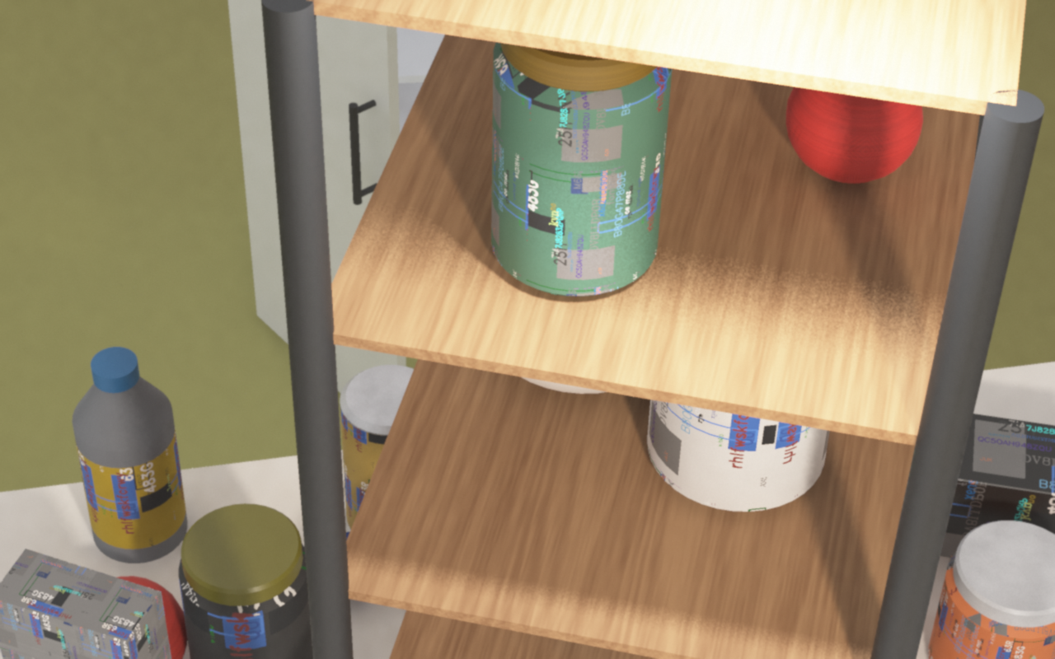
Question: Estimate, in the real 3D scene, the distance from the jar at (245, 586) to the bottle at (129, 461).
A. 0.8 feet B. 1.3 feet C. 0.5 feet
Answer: C

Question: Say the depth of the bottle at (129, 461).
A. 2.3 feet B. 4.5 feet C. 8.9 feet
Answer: B

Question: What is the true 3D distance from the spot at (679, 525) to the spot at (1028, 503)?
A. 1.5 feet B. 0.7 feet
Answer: A

